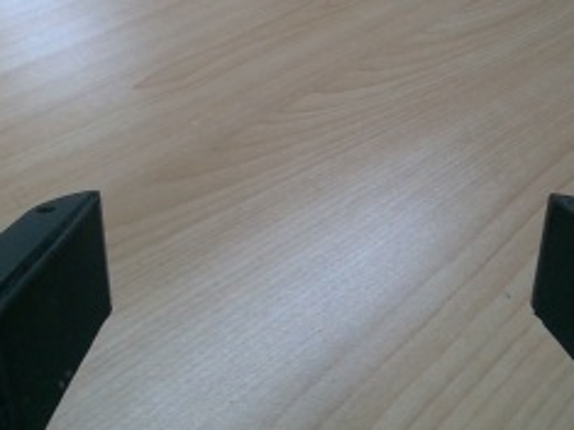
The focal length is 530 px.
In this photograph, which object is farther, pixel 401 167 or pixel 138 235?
pixel 401 167

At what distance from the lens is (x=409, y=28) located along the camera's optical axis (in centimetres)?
29.9

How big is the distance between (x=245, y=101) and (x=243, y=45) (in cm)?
4.2

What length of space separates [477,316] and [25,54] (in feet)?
0.802

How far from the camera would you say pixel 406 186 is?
0.769 feet

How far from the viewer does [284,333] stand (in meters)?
0.194

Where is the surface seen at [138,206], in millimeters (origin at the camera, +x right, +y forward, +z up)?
(-62, 217, 4)

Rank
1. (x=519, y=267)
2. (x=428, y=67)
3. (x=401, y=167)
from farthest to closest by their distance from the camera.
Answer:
(x=428, y=67) → (x=401, y=167) → (x=519, y=267)

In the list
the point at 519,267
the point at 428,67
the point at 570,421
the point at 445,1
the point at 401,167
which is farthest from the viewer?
the point at 445,1

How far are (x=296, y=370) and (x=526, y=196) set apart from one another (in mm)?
130

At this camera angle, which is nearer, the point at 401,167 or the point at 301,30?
the point at 401,167

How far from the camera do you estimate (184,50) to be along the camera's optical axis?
27.3 cm

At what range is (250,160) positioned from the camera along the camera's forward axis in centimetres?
23.6

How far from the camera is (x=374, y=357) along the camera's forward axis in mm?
191

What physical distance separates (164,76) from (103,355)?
0.462 feet

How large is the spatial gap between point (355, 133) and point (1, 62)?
0.591 feet

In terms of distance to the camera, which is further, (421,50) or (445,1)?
(445,1)

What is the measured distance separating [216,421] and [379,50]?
0.676ft

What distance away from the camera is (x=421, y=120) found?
258 millimetres

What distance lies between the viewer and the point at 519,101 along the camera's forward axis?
271mm

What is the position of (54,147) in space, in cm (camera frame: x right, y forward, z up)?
(-10.3, 23.0, 3.0)

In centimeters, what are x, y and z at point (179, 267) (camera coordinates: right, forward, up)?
(-4.1, 20.4, -2.0)

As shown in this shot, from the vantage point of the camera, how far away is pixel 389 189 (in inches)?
9.18
